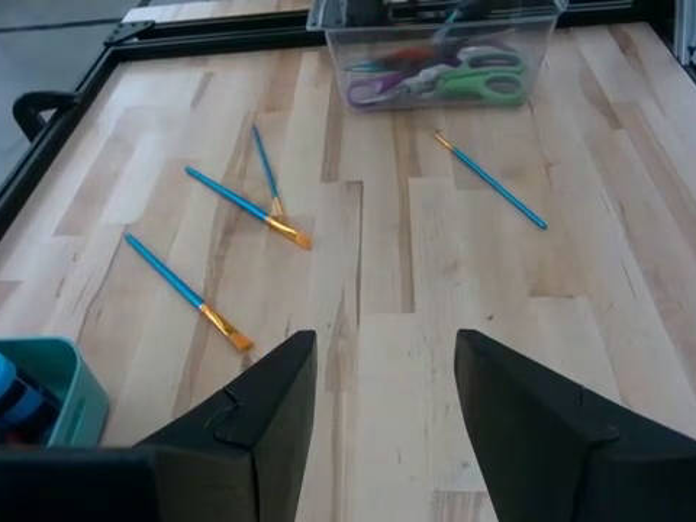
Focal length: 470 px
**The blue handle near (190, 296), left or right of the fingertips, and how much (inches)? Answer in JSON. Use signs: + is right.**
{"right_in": -5.5}

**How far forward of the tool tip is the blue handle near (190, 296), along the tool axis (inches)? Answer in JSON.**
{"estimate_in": 10.3}

